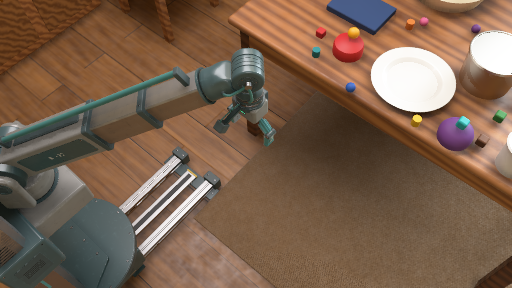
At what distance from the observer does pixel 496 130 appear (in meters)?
1.40

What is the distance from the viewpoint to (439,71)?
1502 millimetres

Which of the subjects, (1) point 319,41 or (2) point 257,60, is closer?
(2) point 257,60

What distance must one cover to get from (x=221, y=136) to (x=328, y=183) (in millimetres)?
559

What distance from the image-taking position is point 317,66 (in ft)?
5.07

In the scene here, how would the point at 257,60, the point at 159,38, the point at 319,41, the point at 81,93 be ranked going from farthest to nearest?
the point at 159,38, the point at 81,93, the point at 319,41, the point at 257,60

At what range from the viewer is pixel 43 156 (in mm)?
1161

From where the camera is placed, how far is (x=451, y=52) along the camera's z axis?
5.126ft

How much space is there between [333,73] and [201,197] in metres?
0.87

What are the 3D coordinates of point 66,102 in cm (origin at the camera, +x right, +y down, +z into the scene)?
(-96.5, -21.1, 242.5)

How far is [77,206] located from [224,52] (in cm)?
141.2

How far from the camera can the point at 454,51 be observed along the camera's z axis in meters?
1.56

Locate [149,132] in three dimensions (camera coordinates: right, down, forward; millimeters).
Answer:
(-518, -56, 2317)

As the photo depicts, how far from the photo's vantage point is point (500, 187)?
1.31 meters

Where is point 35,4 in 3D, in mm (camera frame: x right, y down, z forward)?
(-1128, -714, 2438)

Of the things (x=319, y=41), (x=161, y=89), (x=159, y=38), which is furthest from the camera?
(x=159, y=38)

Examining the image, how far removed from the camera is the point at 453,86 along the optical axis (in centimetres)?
146.5

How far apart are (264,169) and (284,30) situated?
29.29 inches

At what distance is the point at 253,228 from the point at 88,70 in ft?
4.14

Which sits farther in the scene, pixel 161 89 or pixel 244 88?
pixel 161 89

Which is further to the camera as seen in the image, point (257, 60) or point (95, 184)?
point (95, 184)

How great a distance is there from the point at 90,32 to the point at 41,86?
0.42 meters

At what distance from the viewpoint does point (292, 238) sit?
6.565ft
